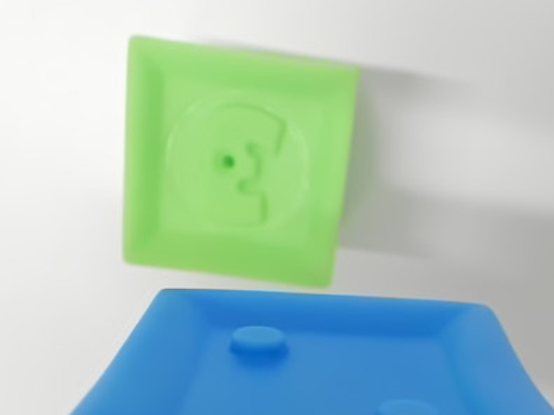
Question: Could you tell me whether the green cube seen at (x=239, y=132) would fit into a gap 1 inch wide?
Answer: Nope

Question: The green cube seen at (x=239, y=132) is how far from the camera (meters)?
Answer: 0.176

